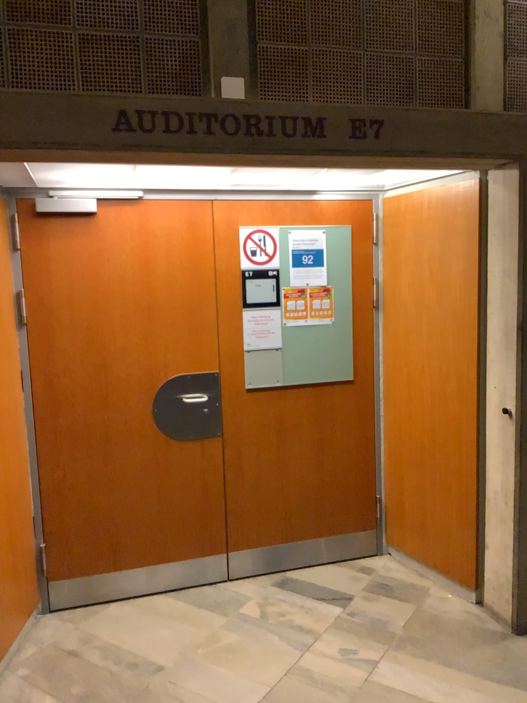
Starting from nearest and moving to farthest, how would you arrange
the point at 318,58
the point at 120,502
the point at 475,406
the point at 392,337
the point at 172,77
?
the point at 172,77 → the point at 318,58 → the point at 475,406 → the point at 120,502 → the point at 392,337

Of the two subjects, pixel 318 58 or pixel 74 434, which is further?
pixel 74 434

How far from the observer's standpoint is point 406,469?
3.27m

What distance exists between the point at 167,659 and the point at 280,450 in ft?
3.83

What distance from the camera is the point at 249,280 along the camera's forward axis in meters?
3.10

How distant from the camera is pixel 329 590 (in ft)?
10.0

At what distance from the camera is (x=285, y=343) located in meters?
3.19

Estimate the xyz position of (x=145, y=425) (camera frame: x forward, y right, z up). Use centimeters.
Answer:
(304, -60, -42)

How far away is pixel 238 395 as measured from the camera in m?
3.16

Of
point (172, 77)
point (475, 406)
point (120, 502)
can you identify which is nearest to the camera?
point (172, 77)

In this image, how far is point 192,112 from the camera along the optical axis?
2.05 meters

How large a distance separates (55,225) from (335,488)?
206 cm

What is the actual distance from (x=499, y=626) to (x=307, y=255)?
2020 mm

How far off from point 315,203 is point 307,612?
208cm

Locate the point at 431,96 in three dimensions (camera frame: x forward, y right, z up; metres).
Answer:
(2.65, 0.76, 1.12)

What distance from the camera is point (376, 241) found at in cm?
328

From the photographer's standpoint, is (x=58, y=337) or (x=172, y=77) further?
(x=58, y=337)

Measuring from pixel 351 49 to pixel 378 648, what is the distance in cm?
260

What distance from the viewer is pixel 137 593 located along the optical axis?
3080mm

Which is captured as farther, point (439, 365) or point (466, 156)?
point (439, 365)

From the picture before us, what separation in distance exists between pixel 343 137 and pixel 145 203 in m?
1.13

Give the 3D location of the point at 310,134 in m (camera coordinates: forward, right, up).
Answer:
(2.18, 0.18, 0.78)

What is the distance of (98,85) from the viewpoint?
7.34ft
